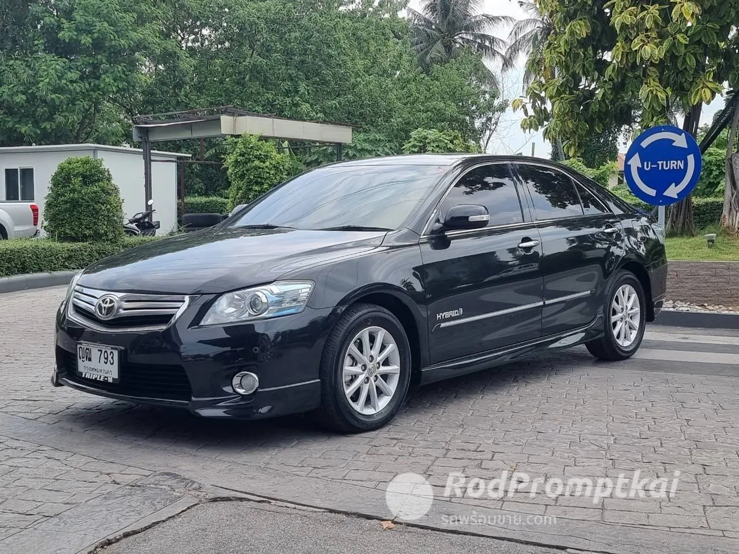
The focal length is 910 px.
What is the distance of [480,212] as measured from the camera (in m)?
5.76

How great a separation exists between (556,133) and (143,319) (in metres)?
11.2

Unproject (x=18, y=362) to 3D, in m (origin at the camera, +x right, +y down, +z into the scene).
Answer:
(-2.92, 0.71, 7.55)

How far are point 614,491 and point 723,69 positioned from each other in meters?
10.8

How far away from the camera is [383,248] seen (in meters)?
5.47

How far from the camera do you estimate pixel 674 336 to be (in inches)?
365

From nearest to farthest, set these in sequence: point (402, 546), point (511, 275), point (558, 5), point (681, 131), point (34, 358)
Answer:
point (402, 546) < point (511, 275) < point (34, 358) < point (681, 131) < point (558, 5)

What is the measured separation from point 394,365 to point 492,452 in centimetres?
85

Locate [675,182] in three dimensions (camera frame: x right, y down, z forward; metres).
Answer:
(3.34, -1.03, 9.90)

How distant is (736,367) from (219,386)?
185 inches

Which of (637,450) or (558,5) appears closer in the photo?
(637,450)

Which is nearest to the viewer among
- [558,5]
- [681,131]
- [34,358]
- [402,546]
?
[402,546]

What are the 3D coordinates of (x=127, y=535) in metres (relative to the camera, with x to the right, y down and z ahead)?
(-0.98, 1.05, 3.66)

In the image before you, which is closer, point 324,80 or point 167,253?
point 167,253

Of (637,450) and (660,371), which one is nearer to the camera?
(637,450)

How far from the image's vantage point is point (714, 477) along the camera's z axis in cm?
443

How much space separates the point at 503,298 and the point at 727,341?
3878mm

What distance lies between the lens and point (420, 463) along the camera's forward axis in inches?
184

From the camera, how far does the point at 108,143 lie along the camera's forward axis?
34188 mm

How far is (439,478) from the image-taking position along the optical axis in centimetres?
440

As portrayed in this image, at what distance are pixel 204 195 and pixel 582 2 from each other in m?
25.9

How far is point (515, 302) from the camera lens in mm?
6305

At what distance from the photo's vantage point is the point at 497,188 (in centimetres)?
660
